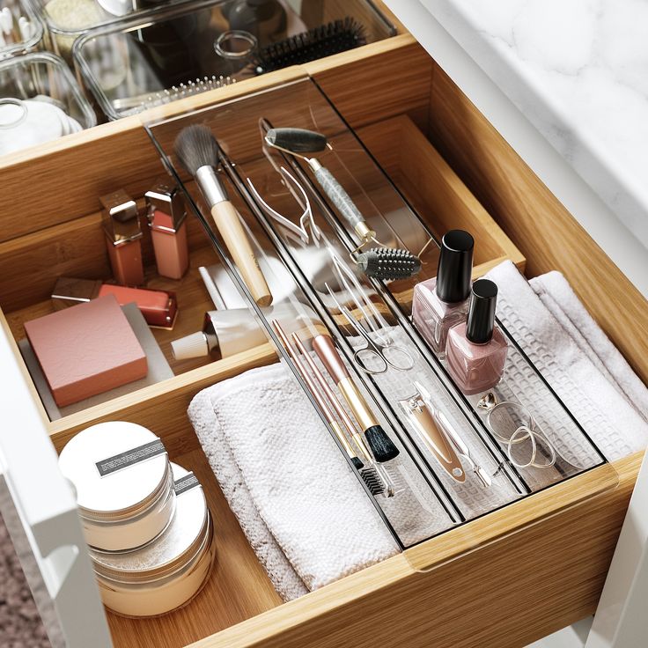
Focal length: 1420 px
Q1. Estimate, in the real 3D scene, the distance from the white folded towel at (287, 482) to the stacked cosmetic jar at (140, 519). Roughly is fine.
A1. 11 cm

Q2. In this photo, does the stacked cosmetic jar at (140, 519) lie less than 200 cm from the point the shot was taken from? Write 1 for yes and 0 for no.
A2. 1

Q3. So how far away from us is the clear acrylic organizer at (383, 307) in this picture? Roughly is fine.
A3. 93 cm

